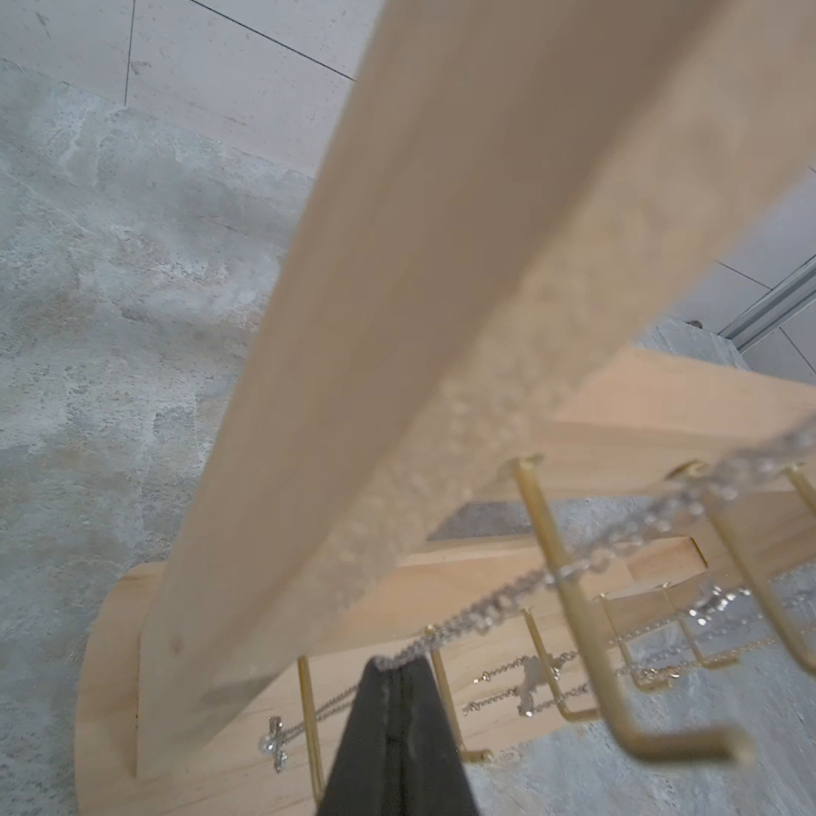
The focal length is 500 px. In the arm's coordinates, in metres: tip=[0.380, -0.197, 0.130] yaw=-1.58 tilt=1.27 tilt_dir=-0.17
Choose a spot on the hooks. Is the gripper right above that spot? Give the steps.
Hooks: pixel (598, 663)
Spot straight below the gripper: (243, 776)
Error right in the image ≈ -0.004 m
Error up in the image ≈ -0.013 m, ignoring height (the point only appears above the landing spot because of the viewpoint)
Image right, in the arm's axes = (cos(yaw), sin(yaw)) = (cos(-1.58), sin(-1.58)) = (-0.009, -1.000)
Image up, in the arm's axes = (-sin(yaw), cos(yaw)) = (1.000, -0.009)
Move = error right * image right + error up * image up = -0.004 * (-0.009, -1.000) + (-0.013) * (1.000, -0.009) = (-0.013, 0.004) m
Target = tip + move = (0.380, -0.197) + (-0.013, 0.004) = (0.367, -0.193) m
Distance to move = sqrt((-0.013)^2 + 0.004^2) = 0.014 m
Lined up (within 0.02 m)? 0.014 < 0.02, so yes
